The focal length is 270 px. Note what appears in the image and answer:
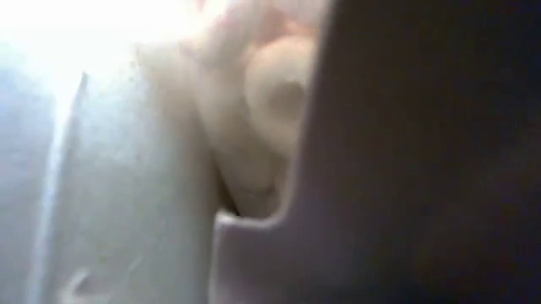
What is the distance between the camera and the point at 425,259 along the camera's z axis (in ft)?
0.255

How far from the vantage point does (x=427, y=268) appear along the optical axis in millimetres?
77

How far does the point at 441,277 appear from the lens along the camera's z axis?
7.5 centimetres
